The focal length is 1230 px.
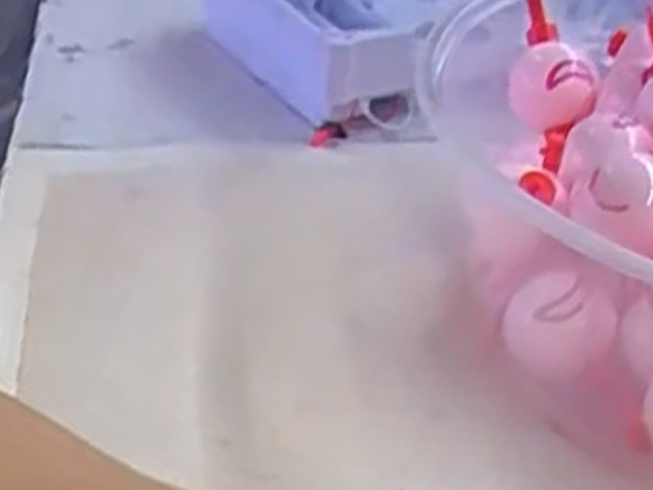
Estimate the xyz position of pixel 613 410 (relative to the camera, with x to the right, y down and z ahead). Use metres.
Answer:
(0.086, 0.049, 0.359)

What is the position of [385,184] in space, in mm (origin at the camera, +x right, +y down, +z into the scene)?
(25, -25, 511)

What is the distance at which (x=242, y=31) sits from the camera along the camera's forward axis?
642mm

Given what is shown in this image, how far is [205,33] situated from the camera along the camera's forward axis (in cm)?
66.0

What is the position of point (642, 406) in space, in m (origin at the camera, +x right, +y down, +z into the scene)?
(0.093, 0.047, 0.352)

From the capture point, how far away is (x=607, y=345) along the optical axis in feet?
1.201

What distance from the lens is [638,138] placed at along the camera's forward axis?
1.280 ft

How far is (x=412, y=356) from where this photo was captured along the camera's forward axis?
0.429 m

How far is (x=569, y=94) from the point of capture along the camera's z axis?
45.6 centimetres

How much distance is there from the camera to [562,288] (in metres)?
0.369

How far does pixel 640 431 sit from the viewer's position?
0.356 metres

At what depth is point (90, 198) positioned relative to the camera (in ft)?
1.650
